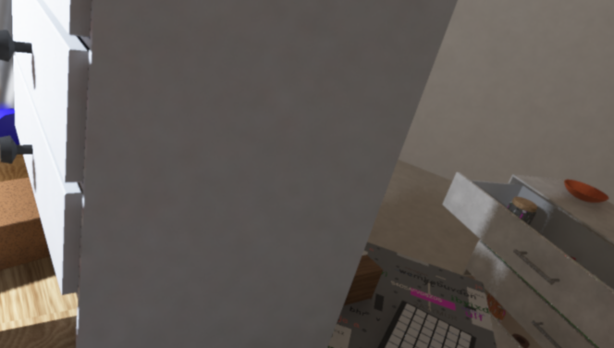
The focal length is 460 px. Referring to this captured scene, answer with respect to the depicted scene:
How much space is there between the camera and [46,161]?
14.88 inches

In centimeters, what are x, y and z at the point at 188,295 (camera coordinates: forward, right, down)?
(42.1, -11.1, 11.3)

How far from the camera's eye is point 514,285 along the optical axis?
5.044 feet

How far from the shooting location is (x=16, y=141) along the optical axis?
68.8 cm

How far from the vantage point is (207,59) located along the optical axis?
32.3cm

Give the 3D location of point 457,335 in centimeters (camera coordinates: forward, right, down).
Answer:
(75.2, 24.2, 26.1)

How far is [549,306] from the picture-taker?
141.7 centimetres

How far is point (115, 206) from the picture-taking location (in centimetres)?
33.5

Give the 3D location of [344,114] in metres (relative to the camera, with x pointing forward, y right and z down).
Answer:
(0.423, 0.033, -0.054)

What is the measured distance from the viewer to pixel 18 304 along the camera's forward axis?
1.498ft

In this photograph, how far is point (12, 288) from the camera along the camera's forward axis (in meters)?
0.474

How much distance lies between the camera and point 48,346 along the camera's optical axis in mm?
372
